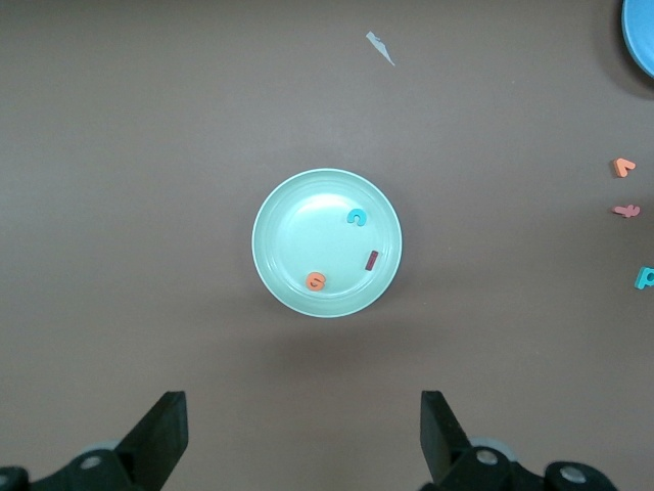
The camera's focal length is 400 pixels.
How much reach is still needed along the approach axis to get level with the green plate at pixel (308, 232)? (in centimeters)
38.3

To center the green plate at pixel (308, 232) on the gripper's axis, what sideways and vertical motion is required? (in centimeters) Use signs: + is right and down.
(-2.0, -5.2)

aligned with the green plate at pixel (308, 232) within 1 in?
no

